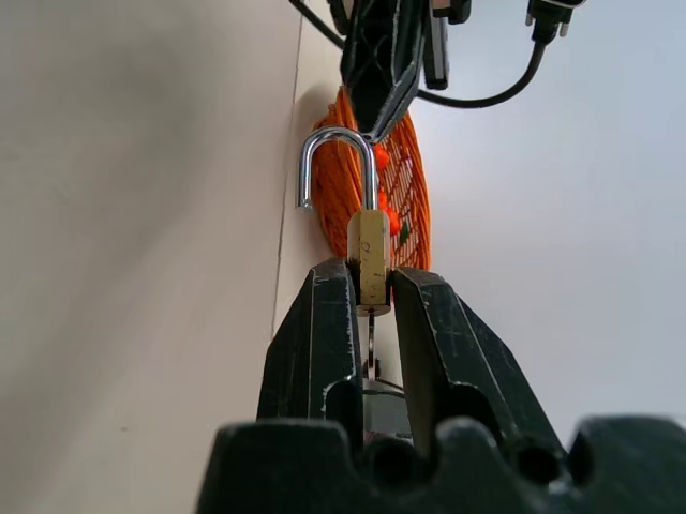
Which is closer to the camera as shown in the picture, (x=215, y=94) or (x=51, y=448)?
(x=51, y=448)

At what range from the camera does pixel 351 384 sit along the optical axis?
63mm

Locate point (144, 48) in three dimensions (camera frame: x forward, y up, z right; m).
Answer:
(0.243, 0.120, -0.113)

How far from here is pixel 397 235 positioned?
540 millimetres

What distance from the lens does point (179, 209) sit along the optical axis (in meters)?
0.25

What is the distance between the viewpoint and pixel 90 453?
177 mm

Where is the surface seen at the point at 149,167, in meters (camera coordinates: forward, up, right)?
(0.233, 0.049, -0.105)

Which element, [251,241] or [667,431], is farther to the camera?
[251,241]

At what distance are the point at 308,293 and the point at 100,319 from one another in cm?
15.1

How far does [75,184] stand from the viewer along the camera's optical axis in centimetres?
18.8

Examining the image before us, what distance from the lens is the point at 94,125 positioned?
0.20 metres

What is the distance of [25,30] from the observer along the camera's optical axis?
0.18 m

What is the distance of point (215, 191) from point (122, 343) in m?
0.12

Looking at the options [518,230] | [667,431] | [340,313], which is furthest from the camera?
[518,230]

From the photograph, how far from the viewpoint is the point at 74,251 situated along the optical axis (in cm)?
18.3

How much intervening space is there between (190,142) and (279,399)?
9.43 inches

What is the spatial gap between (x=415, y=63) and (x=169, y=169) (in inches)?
6.26

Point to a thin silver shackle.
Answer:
(333, 162)
